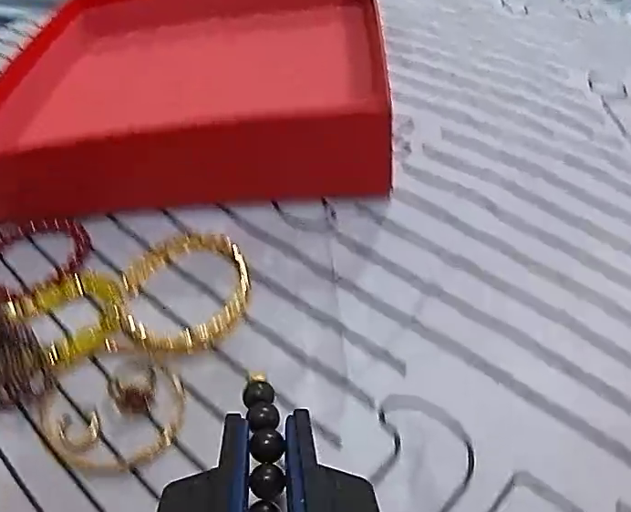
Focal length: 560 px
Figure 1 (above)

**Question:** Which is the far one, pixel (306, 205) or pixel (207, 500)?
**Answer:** That's pixel (306, 205).

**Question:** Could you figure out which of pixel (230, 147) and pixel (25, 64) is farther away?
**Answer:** The farther one is pixel (25, 64).

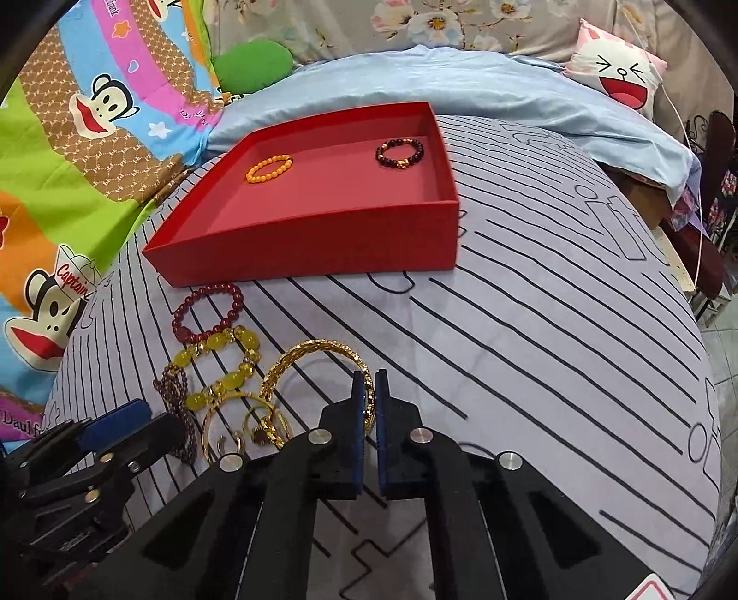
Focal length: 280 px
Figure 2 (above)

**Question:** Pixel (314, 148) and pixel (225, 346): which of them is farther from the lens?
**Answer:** I'd go with pixel (314, 148).

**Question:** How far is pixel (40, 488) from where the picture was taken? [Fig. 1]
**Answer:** 0.178 m.

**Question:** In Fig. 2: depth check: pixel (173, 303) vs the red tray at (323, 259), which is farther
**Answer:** pixel (173, 303)

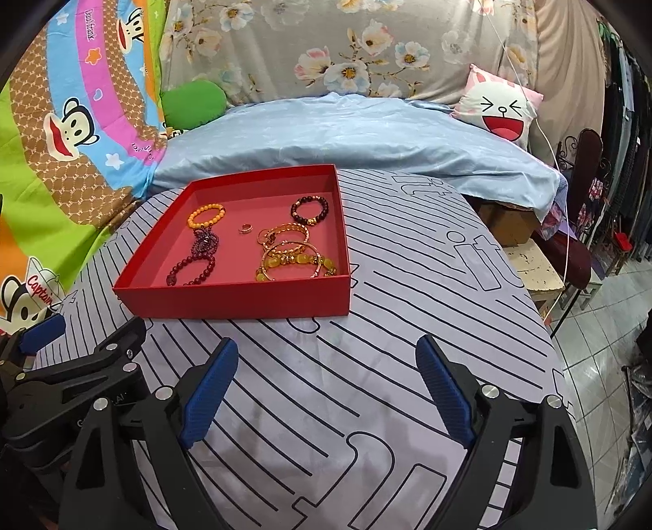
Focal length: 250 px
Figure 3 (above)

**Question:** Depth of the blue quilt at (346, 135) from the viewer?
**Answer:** Roughly 0.551 m from the viewpoint.

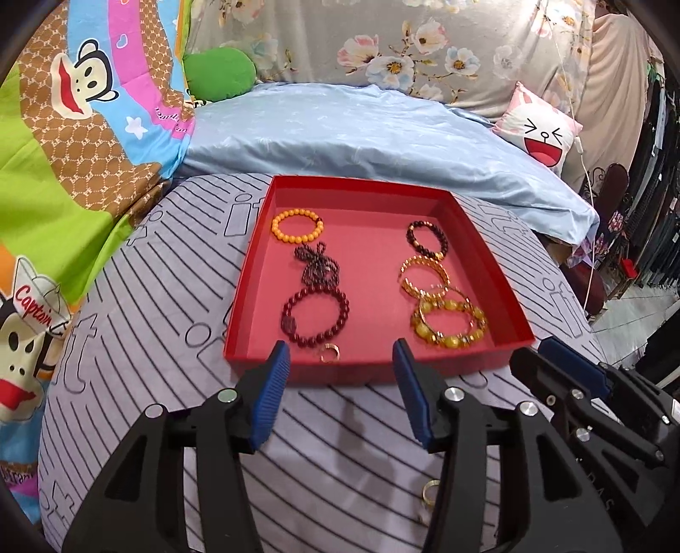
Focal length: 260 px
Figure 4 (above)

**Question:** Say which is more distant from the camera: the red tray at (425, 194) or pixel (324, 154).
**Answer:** Pixel (324, 154) is deeper.

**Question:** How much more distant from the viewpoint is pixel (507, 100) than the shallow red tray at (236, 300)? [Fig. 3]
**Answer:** That's about 0.467 m.

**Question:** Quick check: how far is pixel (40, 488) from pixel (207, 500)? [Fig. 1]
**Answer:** Estimated: 0.132 m.

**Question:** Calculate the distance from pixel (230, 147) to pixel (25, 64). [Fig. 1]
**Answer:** It comes to 0.213 m.

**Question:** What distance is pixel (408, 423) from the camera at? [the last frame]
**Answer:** I'd estimate 0.173 m.

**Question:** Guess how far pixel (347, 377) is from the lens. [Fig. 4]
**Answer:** Approximately 0.174 m.

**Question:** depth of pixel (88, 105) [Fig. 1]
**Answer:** Somewhere near 0.358 m.

